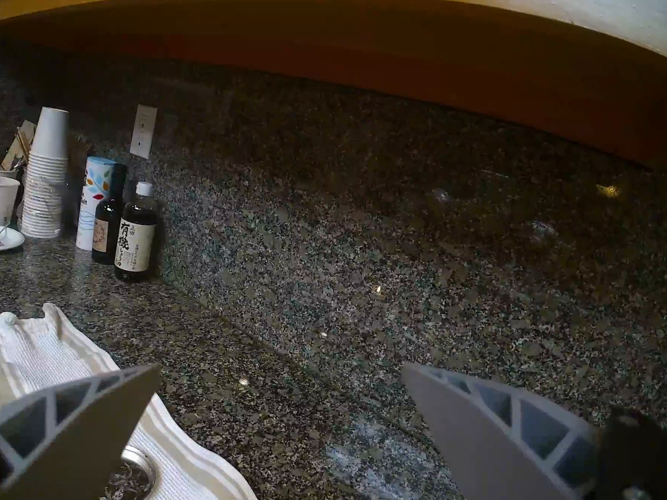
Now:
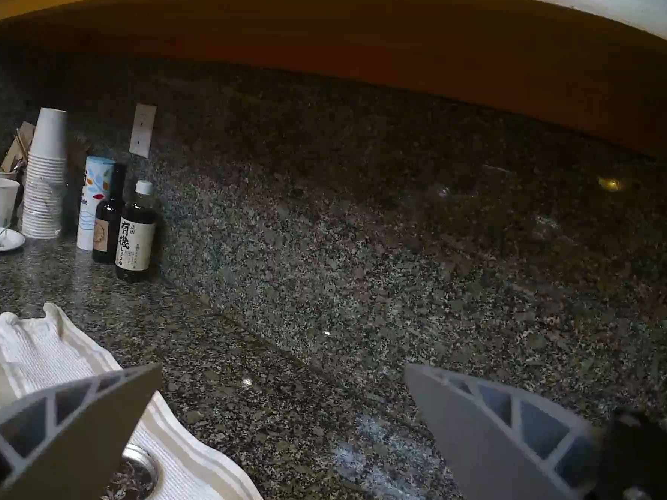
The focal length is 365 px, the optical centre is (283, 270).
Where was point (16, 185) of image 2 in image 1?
[16, 184]
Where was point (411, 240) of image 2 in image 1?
[409, 247]
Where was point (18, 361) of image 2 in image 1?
[17, 361]
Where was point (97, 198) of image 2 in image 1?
[97, 199]
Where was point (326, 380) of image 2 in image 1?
[323, 383]
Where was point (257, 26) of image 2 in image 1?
[259, 32]
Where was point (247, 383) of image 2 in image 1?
[244, 385]
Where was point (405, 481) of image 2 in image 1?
[399, 485]
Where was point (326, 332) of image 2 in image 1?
[324, 335]
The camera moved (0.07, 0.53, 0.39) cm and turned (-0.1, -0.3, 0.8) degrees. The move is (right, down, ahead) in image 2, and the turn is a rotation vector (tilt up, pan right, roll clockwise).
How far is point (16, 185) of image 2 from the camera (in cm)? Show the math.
Same point in image 1: (16, 184)
Lens distortion: too large to triangulate
Estimated depth ≈ 78.9 cm
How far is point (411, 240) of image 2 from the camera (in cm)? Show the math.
Same point in image 1: (409, 247)
Lens distortion: small
Corrected for the turn = (409, 247) rotated by (0.1, 0.3, -0.8) degrees = (411, 245)
Parallax in y = 245 - 240 = 5 px, too small to triangulate
Estimated depth ≈ 50.0 cm
